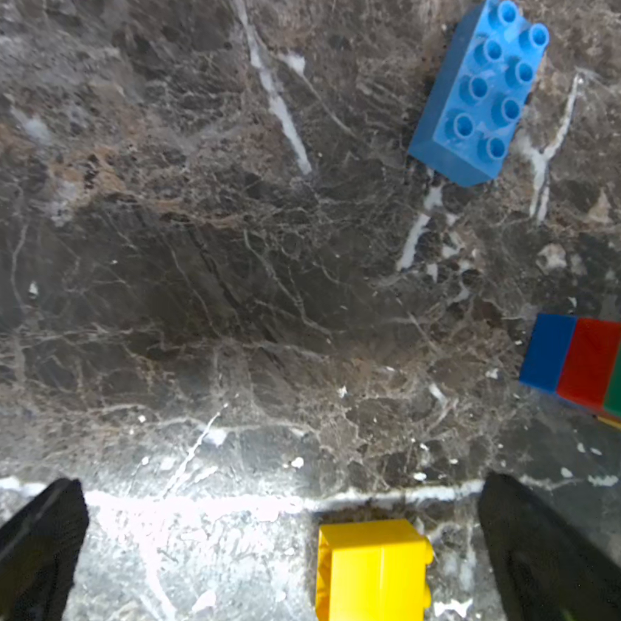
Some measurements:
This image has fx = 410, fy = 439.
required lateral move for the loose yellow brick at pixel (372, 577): Right
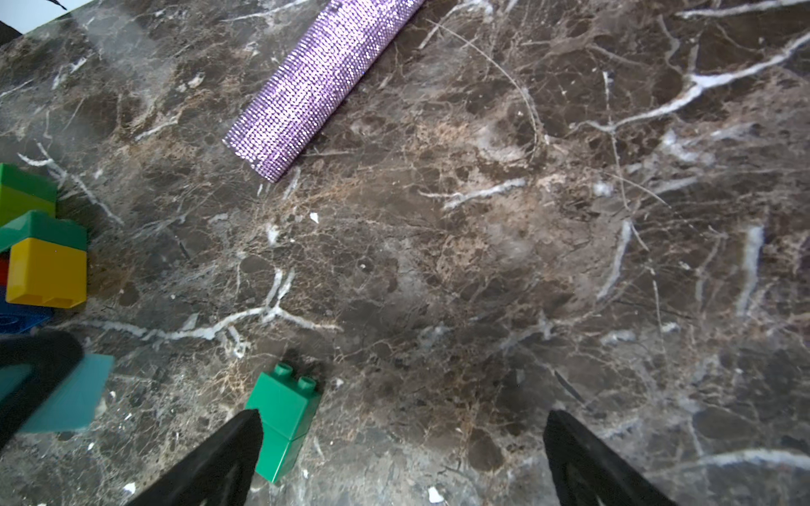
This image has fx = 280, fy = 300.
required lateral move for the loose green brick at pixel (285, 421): Left
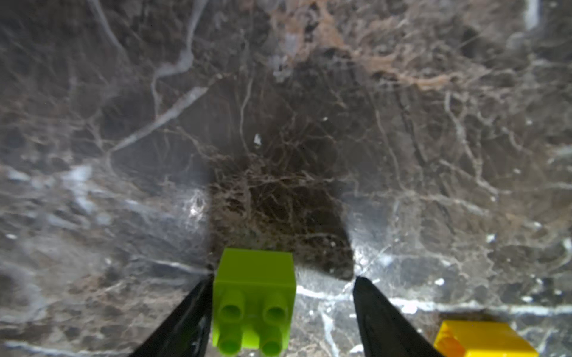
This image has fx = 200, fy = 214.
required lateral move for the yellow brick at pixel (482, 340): Right
